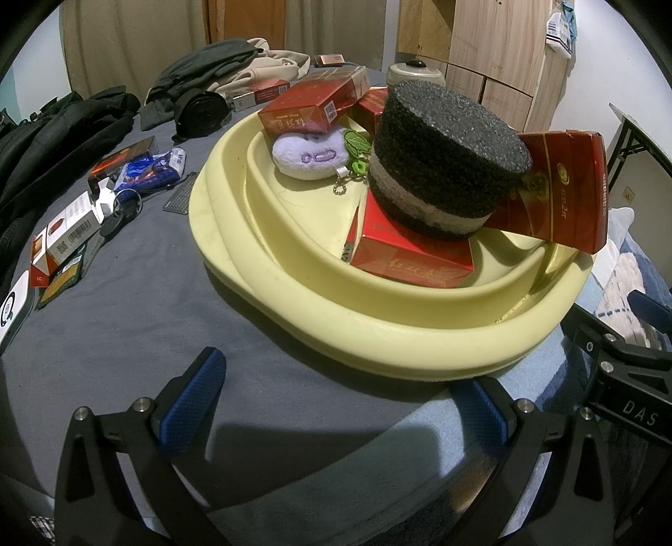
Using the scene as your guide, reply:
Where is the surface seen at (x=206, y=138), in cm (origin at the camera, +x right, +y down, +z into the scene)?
(-14.1, -15.5, 23.6)

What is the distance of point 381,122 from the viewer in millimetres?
87

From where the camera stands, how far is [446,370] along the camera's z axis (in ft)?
0.22

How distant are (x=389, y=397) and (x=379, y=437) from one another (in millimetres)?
18

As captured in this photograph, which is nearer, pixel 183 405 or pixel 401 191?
pixel 183 405

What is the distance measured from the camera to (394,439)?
0.09 metres

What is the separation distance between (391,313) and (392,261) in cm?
2.5

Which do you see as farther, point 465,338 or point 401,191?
point 401,191

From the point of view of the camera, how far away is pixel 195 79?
272mm

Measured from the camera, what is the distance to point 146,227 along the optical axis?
155 mm

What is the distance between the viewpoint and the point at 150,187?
0.18m

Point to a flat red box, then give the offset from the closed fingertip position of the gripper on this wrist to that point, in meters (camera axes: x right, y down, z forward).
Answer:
(412, 256), offset (0.033, -0.043, -0.029)

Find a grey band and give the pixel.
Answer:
(421, 205)

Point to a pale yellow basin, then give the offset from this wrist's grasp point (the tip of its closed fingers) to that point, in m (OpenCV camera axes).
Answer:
(420, 336), offset (0.025, -0.018, -0.061)

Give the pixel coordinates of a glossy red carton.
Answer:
(563,189)

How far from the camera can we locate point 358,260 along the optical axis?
0.360 feet

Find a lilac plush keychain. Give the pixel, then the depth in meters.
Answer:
(311,155), 0.153 meters

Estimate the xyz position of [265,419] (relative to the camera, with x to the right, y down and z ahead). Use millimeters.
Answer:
(-27, 57, 90)

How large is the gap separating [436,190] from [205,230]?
0.313ft

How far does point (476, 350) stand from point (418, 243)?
0.05 m

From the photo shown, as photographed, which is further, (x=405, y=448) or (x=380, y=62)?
(x=380, y=62)

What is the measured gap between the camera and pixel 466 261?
0.10m
